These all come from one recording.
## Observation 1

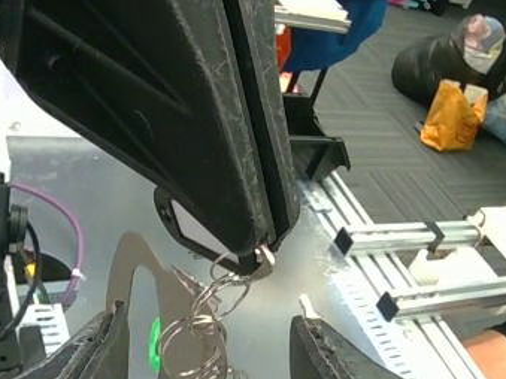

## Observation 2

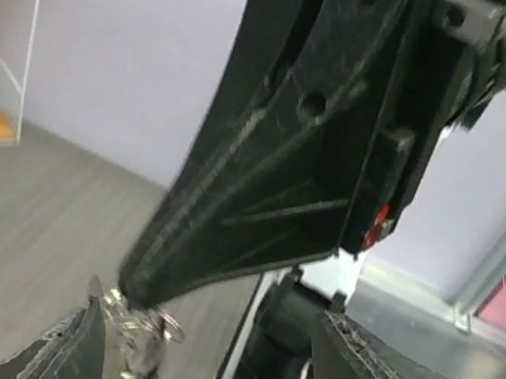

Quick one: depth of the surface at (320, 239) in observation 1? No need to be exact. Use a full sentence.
Relative to the camera, the surface at (320, 239) in observation 1 sits at a depth of 79 centimeters.
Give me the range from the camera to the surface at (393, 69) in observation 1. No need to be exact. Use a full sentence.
From where the picture was taken, the surface at (393, 69) in observation 1 is about 360 centimeters away.
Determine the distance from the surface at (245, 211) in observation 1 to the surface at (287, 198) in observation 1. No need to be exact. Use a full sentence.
The surface at (245, 211) in observation 1 and the surface at (287, 198) in observation 1 sit about 1 centimeter from each other.
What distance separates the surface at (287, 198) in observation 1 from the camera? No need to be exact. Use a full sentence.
The surface at (287, 198) in observation 1 has a depth from the camera of 14 centimeters.
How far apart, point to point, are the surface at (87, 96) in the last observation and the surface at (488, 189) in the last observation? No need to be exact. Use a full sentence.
As the crow flies, the surface at (87, 96) in the last observation to the surface at (488, 189) in the last observation is 58 centimeters.
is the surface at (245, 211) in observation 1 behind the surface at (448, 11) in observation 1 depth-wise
nope
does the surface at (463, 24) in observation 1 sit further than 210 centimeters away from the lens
yep
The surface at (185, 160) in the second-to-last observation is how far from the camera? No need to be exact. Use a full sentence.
The picture puts the surface at (185, 160) in the second-to-last observation at a depth of 15 centimeters.
